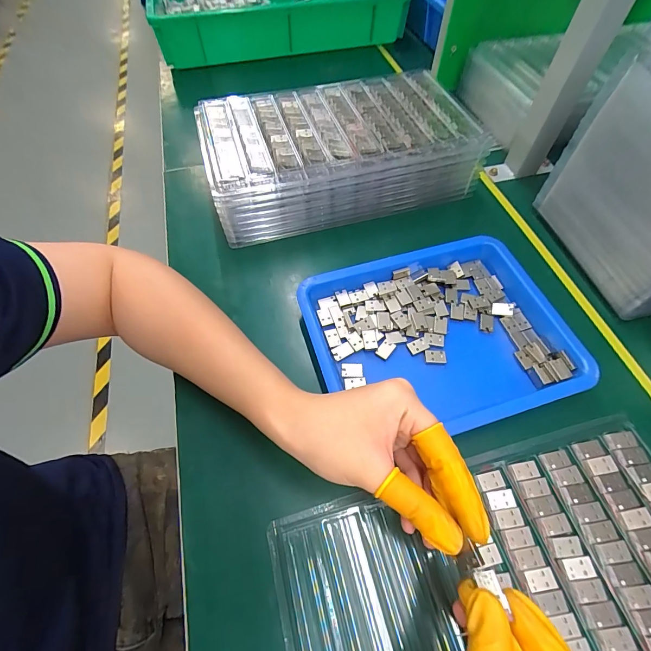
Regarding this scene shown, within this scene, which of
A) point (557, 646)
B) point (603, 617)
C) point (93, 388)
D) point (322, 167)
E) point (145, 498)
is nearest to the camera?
point (557, 646)

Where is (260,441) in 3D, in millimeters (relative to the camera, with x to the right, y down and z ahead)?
(-52, 93, 285)

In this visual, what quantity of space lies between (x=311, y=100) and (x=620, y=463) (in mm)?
457

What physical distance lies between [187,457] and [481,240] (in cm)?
33.4

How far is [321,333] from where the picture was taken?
32.8 centimetres

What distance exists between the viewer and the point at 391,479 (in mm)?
192

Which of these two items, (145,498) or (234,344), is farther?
(145,498)

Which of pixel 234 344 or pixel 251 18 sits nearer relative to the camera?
pixel 234 344

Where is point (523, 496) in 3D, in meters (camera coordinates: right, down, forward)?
(0.143, 0.123, 0.256)

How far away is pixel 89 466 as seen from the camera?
16.01 inches

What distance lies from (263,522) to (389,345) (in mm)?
171

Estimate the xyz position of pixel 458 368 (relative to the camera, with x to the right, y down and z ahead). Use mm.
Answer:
(116, 37, 310)

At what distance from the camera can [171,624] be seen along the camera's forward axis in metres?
0.398

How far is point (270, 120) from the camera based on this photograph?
398 mm

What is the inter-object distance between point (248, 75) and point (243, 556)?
0.774m

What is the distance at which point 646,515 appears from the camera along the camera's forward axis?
0.246 m

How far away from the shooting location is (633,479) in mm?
261

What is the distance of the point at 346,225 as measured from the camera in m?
0.404

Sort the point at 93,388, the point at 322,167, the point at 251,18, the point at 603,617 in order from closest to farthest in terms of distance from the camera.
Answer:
the point at 603,617 → the point at 322,167 → the point at 251,18 → the point at 93,388

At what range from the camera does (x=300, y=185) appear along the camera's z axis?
34.6 cm

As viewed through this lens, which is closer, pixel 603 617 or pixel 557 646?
pixel 557 646

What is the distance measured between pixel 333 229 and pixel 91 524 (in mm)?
387

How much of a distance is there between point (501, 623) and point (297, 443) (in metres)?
0.126
